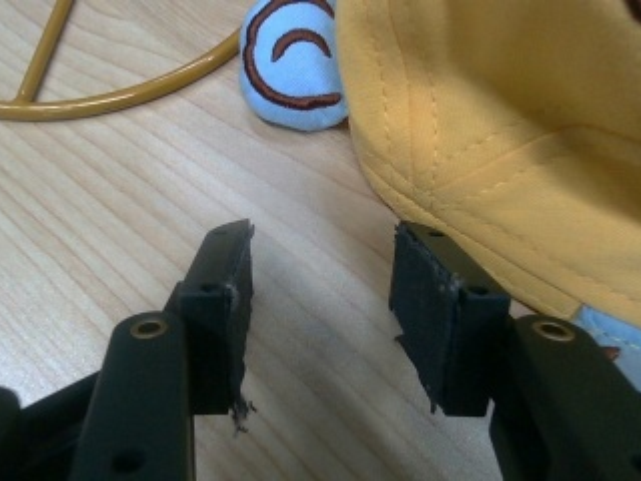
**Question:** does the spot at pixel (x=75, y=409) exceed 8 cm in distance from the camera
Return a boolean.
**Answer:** False

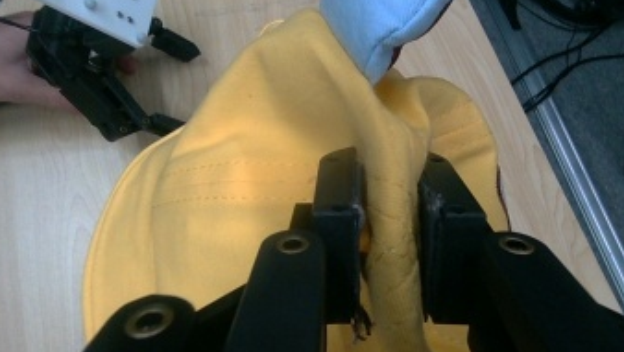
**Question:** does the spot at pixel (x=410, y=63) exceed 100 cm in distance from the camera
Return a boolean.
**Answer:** False

